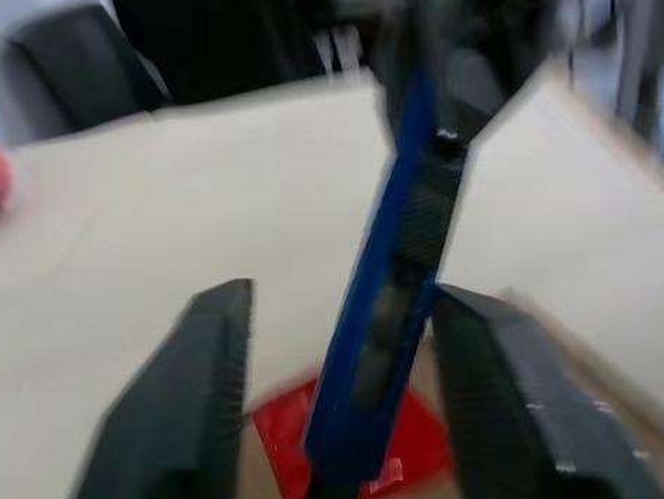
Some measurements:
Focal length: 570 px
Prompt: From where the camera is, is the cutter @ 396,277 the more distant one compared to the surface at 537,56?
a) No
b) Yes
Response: a)

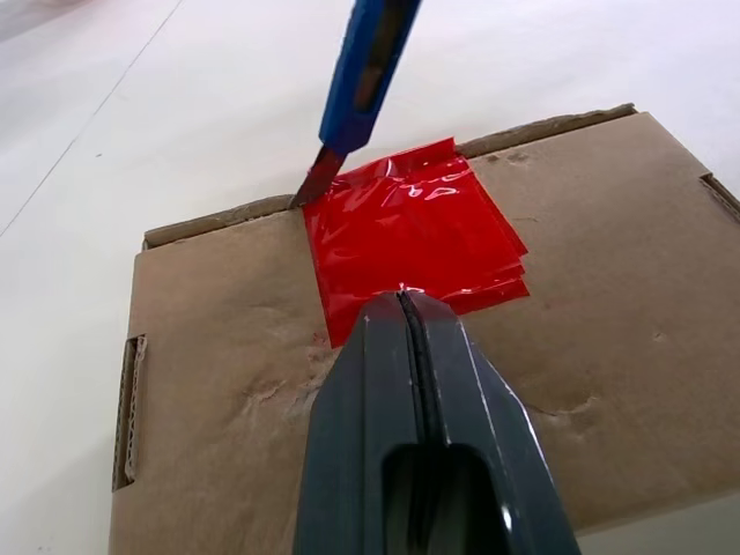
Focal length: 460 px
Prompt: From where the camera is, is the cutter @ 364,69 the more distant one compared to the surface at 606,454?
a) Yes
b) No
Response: a)

